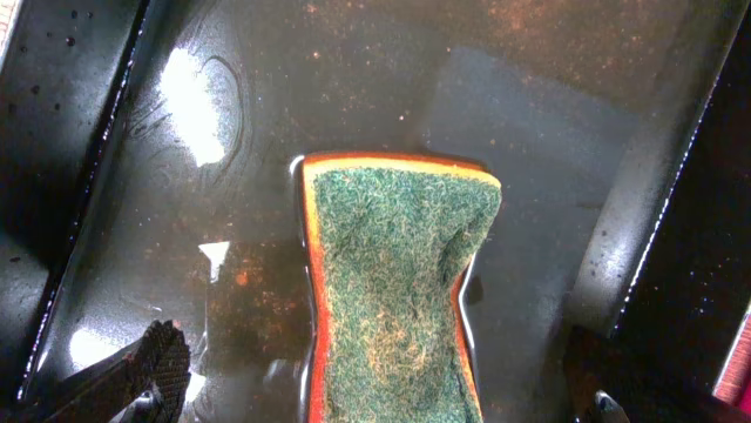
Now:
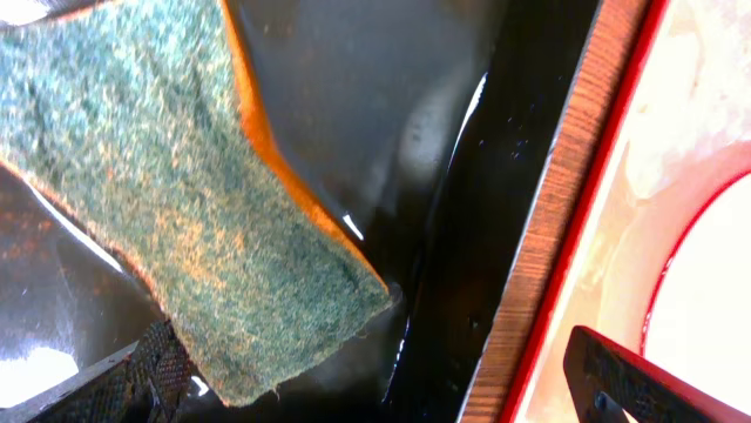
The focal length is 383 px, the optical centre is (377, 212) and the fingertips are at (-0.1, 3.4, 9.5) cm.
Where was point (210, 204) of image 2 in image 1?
[417, 321]
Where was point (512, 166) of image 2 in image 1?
[697, 319]
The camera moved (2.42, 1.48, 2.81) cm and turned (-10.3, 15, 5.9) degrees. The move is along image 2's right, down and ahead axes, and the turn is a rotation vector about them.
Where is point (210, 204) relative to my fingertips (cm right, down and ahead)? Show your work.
Same point in image 1: (417, 321)
Lens distortion: small
Corrected for the turn = (417, 321) rotated by (10.3, -15, -5.9) degrees = (324, 250)
Parallax in x = 324 - 210 = 114 px
Pixels from centre = 324 - 377 = -53 px
Depth = (focal length * move right - pixels from centre * move ahead) / parallax = (383 * 2.42 - (-53) * 2.81) / 114 = (926.86 - (-148.93)) / 114 = 1075.79 / 114 = 9.4 cm
Right of the camera = (x - centre x) * depth / focal length = (210 - 377) * 9.4 / 383 = -4.1 cm
Down from the camera = (y - centre y) * depth / focal length = (204 - 212) * 9.4 / 383 = -0.2 cm
Offset = (right, down, depth) - fingertips = (-4.1, -0.2, 9.4) - (-0.1, 3.4, 9.5) = (-4.0, -3.6, -0.1) cm
Between the fingers? no
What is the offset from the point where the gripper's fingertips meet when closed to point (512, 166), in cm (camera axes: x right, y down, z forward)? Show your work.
Same point in image 1: (697, 319)
Lens distortion: small
Corrected for the turn = (697, 319) rotated by (10.3, -15, -5.9) degrees = (554, 214)
Parallax in y = 214 - 166 = 48 px
Pixels from centre = 214 - 212 = 2 px
Depth = (focal length * move down - pixels from centre * move ahead) / parallax = (383 * 1.48 - 2 * 2.81) / 48 = (566.84 - 5.62) / 48 = 561.22 / 48 = 11.7 cm
Right of the camera = (x - centre x) * depth / focal length = (512 - 377) * 11.7 / 383 = 4.1 cm
Down from the camera = (y - centre y) * depth / focal length = (166 - 212) * 11.7 / 383 = -1.4 cm
Offset = (right, down, depth) - fingertips = (4.1, -1.4, 11.7) - (-0.1, 3.4, 9.5) = (4.2, -4.8, 2.2) cm
Between the fingers? no
